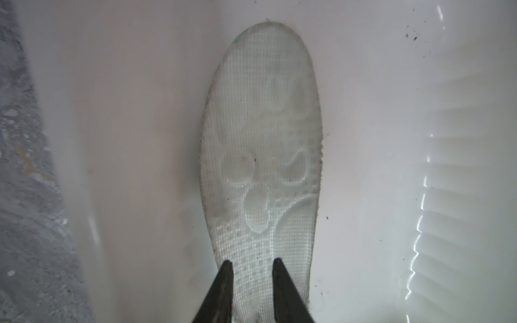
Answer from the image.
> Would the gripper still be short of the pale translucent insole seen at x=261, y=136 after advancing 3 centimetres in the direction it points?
yes
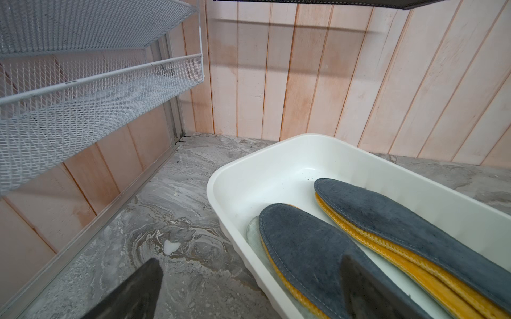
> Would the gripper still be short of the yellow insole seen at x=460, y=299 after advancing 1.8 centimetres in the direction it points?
yes
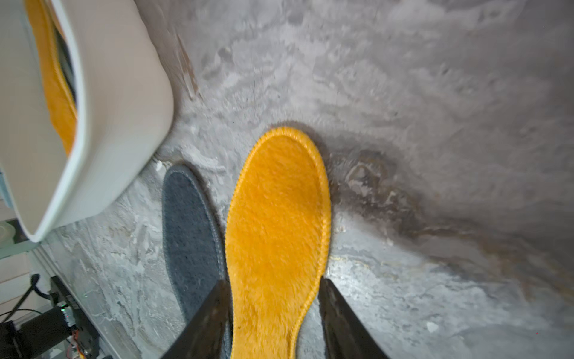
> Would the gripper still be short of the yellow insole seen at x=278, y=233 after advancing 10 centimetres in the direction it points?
no
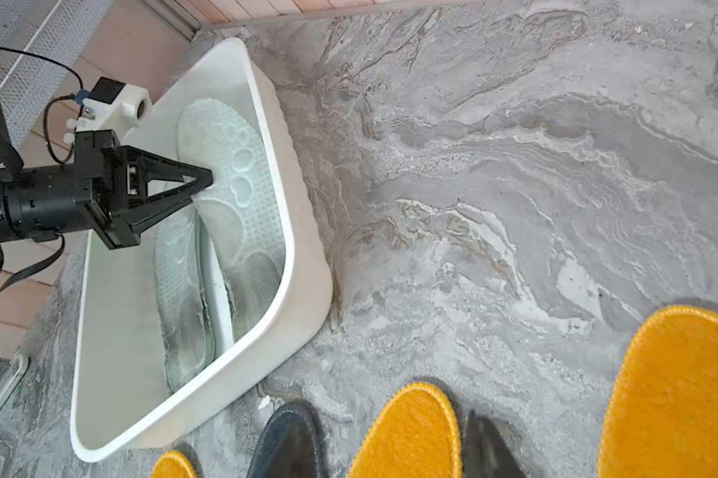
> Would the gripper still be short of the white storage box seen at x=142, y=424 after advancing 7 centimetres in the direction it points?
yes
